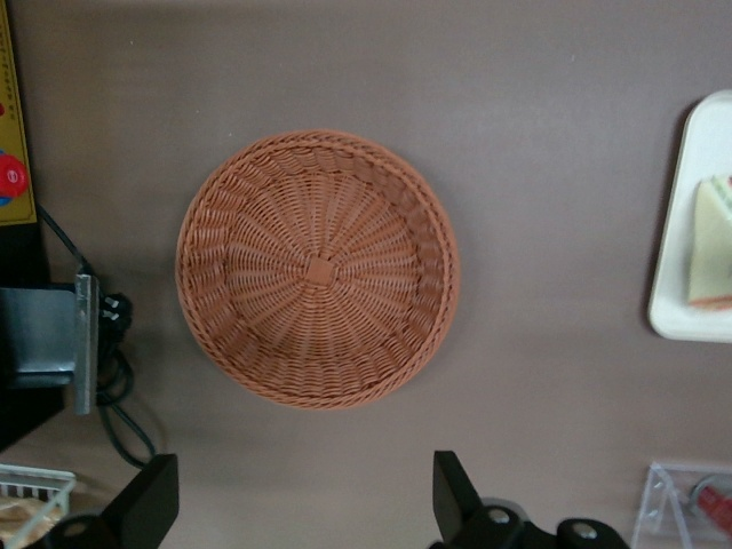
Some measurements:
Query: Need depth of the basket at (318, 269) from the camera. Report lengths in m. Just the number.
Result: 0.492
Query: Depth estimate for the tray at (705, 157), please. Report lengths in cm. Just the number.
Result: 47.1
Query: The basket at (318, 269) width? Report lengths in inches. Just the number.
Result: 11.4
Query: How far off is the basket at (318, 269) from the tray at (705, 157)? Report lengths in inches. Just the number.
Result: 17.0
